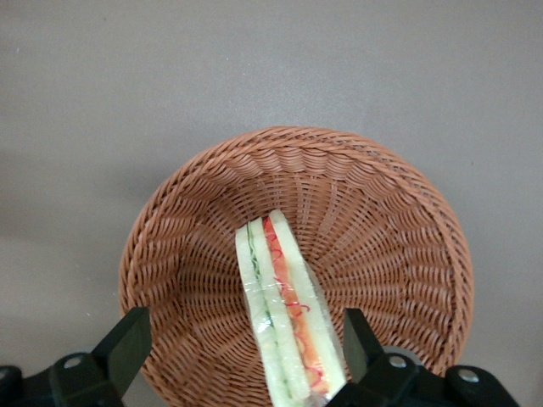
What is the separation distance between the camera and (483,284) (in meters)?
0.326

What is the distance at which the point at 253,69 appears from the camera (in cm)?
29.1

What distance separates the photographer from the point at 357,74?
292 mm

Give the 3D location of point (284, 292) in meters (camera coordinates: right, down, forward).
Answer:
(0.008, 0.062, 0.242)

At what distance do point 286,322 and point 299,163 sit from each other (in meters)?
0.129

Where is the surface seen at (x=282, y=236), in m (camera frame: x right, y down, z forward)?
(0.007, 0.023, 0.263)

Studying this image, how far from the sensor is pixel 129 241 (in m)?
0.265

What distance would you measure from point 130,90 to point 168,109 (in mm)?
38

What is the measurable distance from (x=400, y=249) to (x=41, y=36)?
374mm

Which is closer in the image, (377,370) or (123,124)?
(377,370)

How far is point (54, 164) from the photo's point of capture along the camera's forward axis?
0.307 meters

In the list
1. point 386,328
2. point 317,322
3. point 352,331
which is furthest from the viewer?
point 386,328

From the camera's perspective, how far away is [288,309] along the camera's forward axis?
0.235m

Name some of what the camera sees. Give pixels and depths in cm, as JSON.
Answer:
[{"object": "basket", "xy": [382, 220], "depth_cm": 30.2}, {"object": "sandwich", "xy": [283, 322], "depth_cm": 23.1}]

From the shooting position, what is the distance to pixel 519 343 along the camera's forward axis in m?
0.337

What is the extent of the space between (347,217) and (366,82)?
0.122 meters

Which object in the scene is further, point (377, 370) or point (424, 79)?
point (424, 79)

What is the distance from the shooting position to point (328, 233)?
0.988 feet
